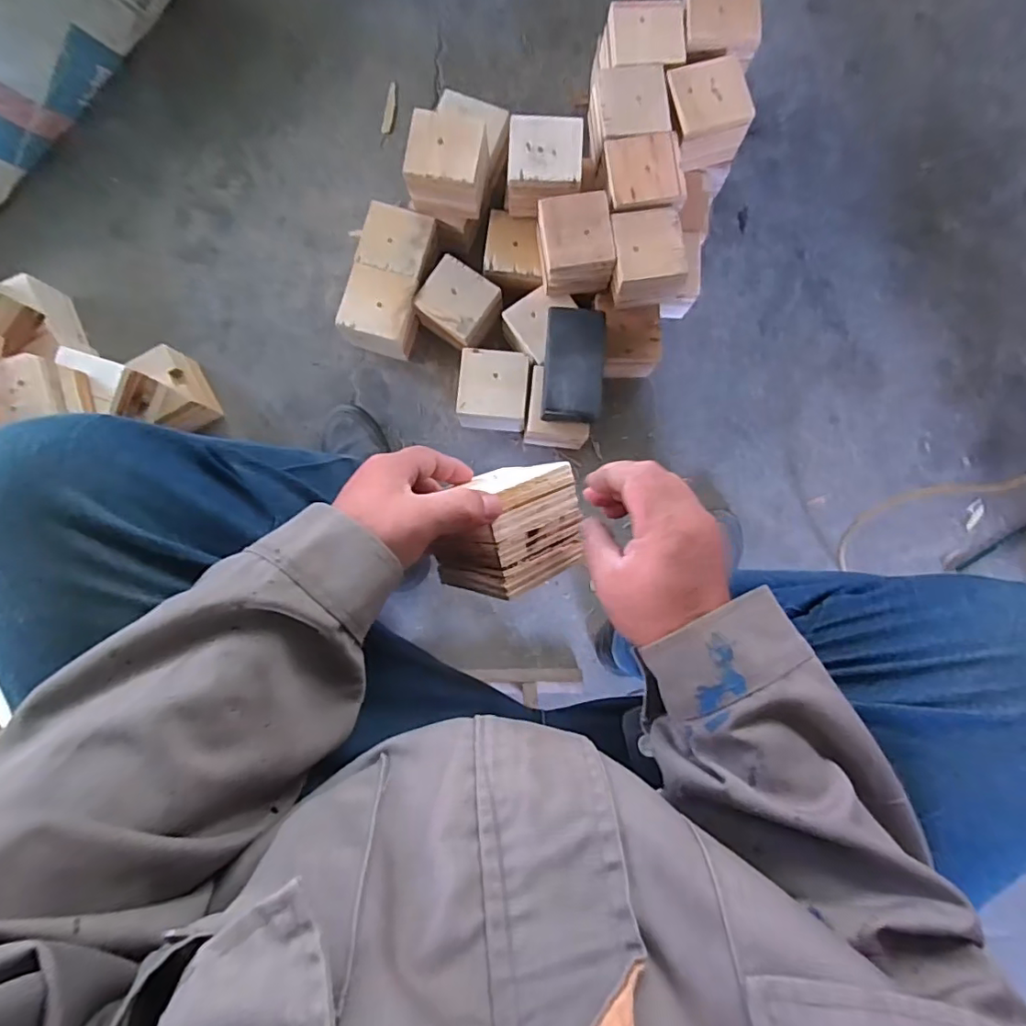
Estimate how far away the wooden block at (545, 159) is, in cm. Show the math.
Edges: (534, 115), (534, 217)
Physical size ≈ 13.2 cm
Size in the image = 217 − 115 = 102 px
Focal length ≈ 550 px
Distance = focal length × physical size ÷ size in the image = 550 × 13.2 ÷ 102 = 71.2 cm
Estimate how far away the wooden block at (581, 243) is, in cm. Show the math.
Edges: (575, 193), (575, 295)
Physical size ≈ 13.2 cm
Size in the image = 295 − 193 = 102 px
Distance = focal length × physical size ÷ size in the image = 550 × 13.2 ÷ 102 = 71.2 cm
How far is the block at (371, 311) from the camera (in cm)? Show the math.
Edges: (392, 272), (368, 351)
Physical size ≈ 12.1 cm
Size in the image = √((392 − 368)² + (351 − 272)²) = 83 px
Distance = focal length × physical size ÷ size in the image = 550 × 12.1 ÷ 83 = 80.2 cm
